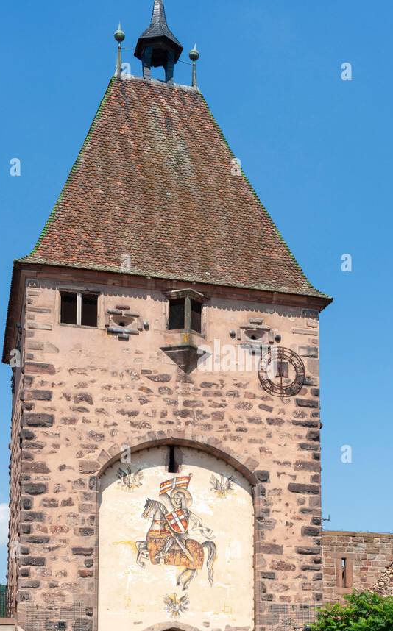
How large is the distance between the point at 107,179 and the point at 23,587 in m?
9.41

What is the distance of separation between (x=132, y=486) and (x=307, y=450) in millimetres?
3924

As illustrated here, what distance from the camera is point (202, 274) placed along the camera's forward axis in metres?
23.9

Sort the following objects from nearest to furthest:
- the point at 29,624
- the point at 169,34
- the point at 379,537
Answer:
the point at 29,624 < the point at 379,537 < the point at 169,34

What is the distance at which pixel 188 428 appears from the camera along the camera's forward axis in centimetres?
2265

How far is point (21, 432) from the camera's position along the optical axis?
21612mm

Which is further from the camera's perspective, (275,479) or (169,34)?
(169,34)

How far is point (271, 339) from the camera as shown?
2387 centimetres

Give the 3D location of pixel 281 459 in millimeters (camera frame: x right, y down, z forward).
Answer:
(1792, 3033, 23185)

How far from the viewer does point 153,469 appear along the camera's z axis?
22445 millimetres

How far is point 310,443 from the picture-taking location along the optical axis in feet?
77.1

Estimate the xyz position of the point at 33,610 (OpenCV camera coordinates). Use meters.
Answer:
(-3.07, 5.54, 20.63)

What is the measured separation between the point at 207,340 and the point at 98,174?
480cm

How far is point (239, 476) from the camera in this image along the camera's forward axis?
22991mm

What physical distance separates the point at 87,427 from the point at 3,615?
4.95 meters

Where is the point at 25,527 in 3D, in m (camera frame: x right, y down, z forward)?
(-3.27, 4.05, 21.04)

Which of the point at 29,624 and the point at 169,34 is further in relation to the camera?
the point at 169,34

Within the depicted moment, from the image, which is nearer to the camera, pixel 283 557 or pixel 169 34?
pixel 283 557

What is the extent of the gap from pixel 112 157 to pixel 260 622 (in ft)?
36.0

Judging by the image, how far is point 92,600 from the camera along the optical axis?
68.9 feet

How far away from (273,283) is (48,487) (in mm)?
6765

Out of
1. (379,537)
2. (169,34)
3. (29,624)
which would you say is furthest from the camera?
(169,34)

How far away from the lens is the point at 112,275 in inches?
903
